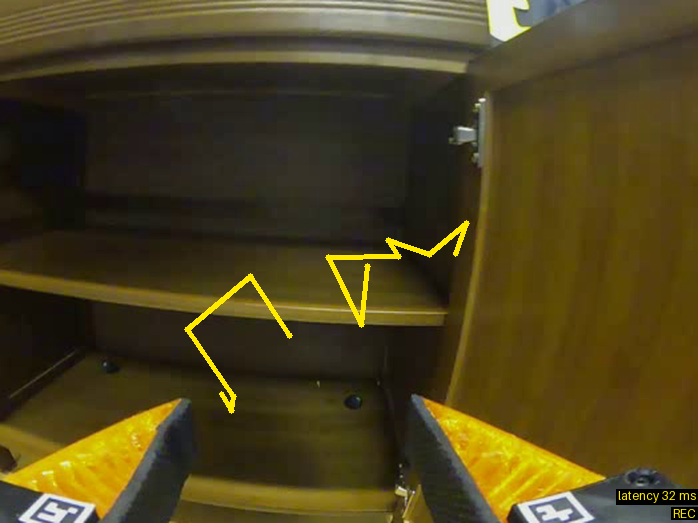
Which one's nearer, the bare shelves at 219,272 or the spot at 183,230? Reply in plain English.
Of the spot at 183,230 and the bare shelves at 219,272, the one nearer the lens is the bare shelves at 219,272.

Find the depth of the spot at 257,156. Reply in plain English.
The picture puts the spot at 257,156 at a depth of 24.5 inches.

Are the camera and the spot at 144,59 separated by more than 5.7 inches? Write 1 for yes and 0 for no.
1

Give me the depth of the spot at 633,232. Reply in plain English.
The picture puts the spot at 633,232 at a depth of 5.4 inches.

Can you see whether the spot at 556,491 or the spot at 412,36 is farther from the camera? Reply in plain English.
Of the spot at 556,491 and the spot at 412,36, the one with the larger depth is the spot at 412,36.

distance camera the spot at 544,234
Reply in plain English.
In this image, the depth of the spot at 544,234 is roughly 8.1 inches.

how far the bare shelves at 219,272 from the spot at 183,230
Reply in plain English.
Measured in 3D, the distance from the bare shelves at 219,272 to the spot at 183,230 is 10.3 inches.

